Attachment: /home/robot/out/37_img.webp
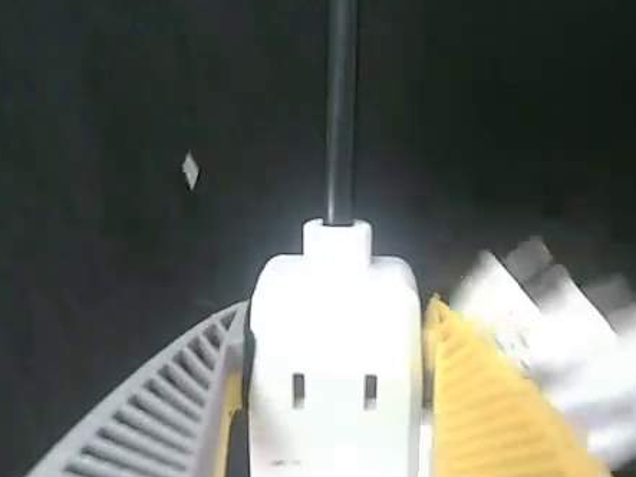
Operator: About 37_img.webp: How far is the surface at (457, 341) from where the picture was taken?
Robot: 12.0 centimeters.
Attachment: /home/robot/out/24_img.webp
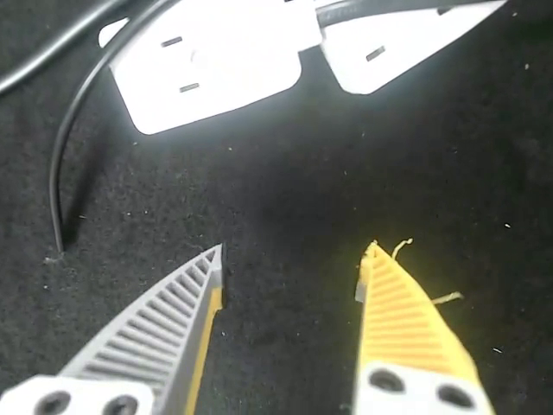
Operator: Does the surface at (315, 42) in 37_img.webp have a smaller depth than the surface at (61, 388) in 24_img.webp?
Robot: No.
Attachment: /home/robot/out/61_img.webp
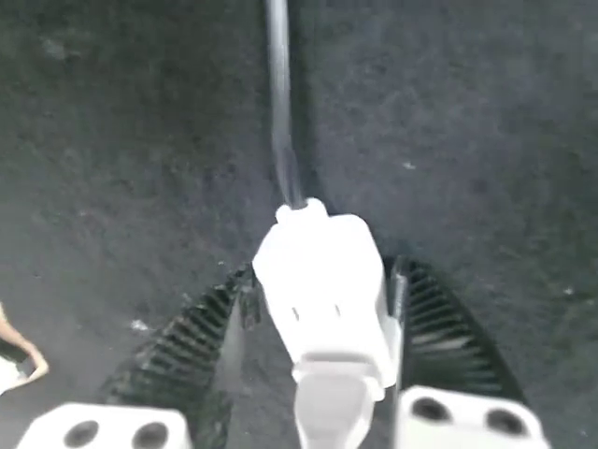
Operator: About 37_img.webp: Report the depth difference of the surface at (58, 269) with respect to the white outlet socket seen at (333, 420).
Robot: 9.7 centimeters.
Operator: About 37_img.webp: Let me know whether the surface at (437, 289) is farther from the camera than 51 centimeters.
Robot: No.
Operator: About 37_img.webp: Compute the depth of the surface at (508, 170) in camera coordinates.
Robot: 19.7 centimeters.
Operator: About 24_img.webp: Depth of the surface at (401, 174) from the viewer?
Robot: 14.2 centimeters.
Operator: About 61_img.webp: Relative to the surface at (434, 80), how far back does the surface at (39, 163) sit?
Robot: 4.1 centimeters.
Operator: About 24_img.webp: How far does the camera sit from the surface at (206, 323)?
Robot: 10.3 centimeters.
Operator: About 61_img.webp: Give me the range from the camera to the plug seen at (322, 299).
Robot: 10.9 centimeters.
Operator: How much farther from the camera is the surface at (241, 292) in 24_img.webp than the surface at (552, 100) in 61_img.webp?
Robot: 7.0 centimeters.
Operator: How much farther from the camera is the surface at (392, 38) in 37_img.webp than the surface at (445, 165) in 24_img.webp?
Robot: 5.0 centimeters.
